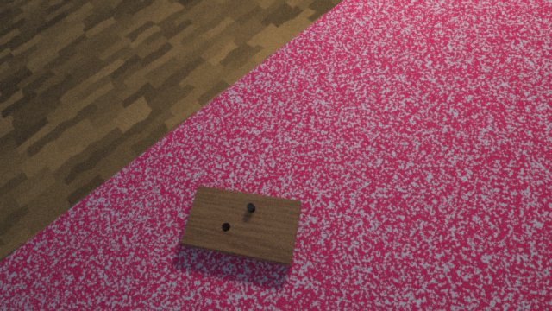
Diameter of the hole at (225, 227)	1.0 cm
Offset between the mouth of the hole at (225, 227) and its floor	1.6 cm
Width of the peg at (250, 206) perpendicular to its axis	0.8 cm
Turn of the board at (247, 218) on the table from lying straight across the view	11°
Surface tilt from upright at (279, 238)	90°
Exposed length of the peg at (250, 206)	0.9 cm
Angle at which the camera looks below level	63°
